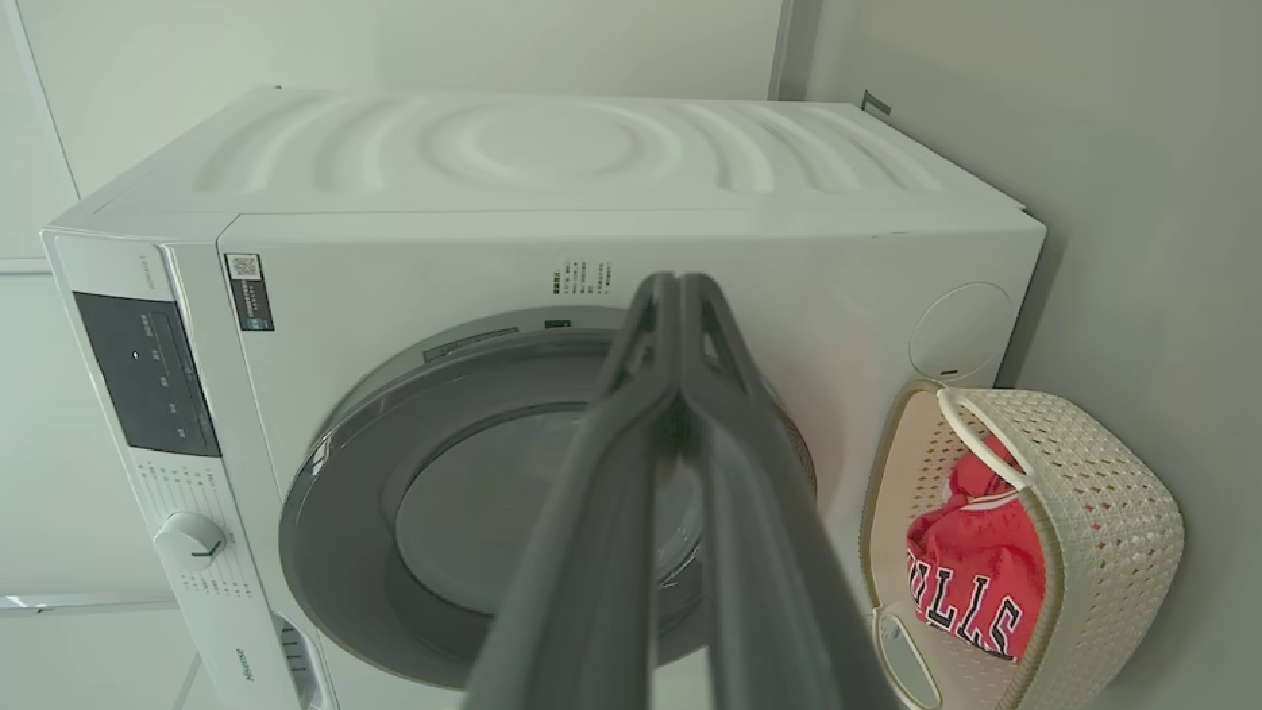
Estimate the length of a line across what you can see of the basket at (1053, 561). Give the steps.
Real size ≈ 25.8 cm
Edge pixels: (861, 542), (1173, 573)
Size in the image = sqrt((1173 - 861)^2 + (573 - 542)^2) = 314 px
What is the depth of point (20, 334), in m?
1.091
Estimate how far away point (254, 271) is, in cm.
50.5
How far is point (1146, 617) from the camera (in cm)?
44.8
